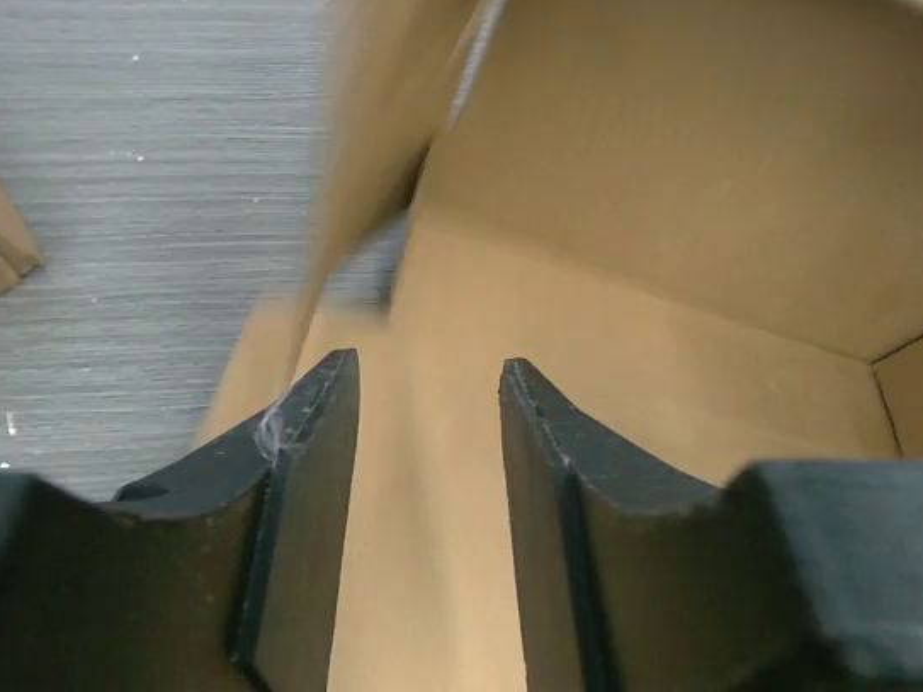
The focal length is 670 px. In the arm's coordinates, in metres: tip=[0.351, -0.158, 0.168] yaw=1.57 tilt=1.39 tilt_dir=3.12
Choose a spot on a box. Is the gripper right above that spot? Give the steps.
Box: pixel (694, 199)
Where the gripper would land: (377, 496)
Gap right in the picture ≈ 0.123 m
Gap up in the picture ≈ 0.110 m
Picture right, in the arm's axes = (cos(yaw), sin(yaw)) = (cos(1.57), sin(1.57)) = (0.001, 1.000)
Picture up, in the arm's axes = (-sin(yaw), cos(yaw)) = (-1.000, 0.001)
Move = gap right * picture right + gap up * picture up = 0.123 * (0.001, 1.000) + 0.110 * (-1.000, 0.001) = (-0.110, 0.123) m
Target = tip + move = (0.351, -0.158) + (-0.110, 0.123) = (0.241, -0.035) m
Length of the move = sqrt((-0.110)^2 + 0.123^2) = 0.165 m
Lined up (within 0.02 m)? 0.165 >= 0.02, so no
